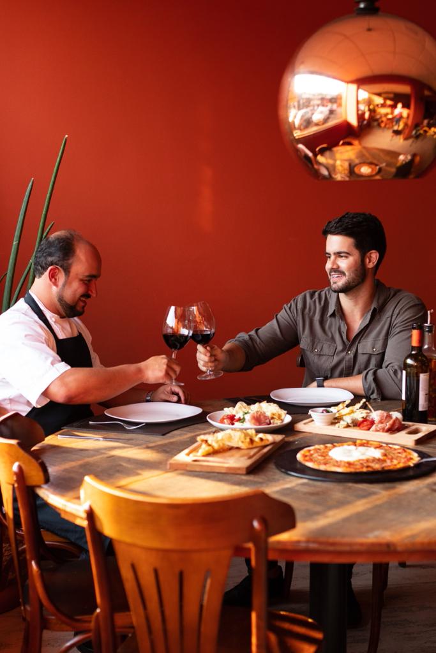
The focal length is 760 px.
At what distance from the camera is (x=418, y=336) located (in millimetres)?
2199

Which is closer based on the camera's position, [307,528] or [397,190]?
[307,528]

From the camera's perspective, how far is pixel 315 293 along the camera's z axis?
3.25 metres

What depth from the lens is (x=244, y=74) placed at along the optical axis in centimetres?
387

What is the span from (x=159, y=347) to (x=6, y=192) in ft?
3.55

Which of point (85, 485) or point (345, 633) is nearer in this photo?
point (85, 485)

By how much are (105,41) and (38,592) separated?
9.21 feet

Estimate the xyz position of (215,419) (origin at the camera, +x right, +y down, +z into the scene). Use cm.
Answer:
(-1, 28, 227)

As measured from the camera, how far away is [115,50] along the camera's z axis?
12.3ft

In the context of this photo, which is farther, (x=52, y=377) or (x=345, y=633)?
(x=52, y=377)

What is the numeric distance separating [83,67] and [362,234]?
1667mm

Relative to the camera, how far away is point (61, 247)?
269cm

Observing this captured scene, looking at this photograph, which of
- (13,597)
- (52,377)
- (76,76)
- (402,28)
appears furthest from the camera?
(76,76)

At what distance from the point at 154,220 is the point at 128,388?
5.11 feet

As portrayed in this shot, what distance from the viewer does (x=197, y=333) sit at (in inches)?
93.0

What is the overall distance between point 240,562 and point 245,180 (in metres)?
1.91

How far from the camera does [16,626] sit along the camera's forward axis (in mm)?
2705

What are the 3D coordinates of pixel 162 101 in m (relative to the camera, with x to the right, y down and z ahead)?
(-0.28, -1.14, 3.82)

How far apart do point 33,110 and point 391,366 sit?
7.16 feet

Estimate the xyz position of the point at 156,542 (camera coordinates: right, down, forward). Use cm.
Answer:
(-11, 39, 136)

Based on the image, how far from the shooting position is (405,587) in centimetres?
300

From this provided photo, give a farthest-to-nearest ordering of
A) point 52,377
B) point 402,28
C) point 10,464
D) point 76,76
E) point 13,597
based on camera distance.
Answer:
point 76,76 → point 13,597 → point 52,377 → point 10,464 → point 402,28

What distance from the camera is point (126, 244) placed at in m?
3.84
